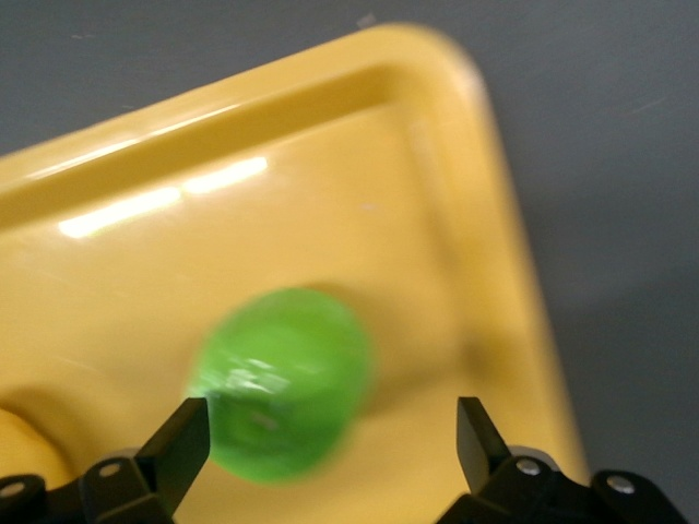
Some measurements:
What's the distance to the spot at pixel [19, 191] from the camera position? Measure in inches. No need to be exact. 7 in.
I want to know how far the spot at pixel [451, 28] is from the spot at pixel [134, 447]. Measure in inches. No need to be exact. 10 in.
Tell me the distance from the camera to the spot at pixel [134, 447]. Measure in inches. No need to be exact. 9 in.
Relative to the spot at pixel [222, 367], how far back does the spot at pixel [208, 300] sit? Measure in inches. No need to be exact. 2 in.
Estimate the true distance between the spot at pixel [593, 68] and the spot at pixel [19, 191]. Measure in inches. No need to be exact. 10 in.
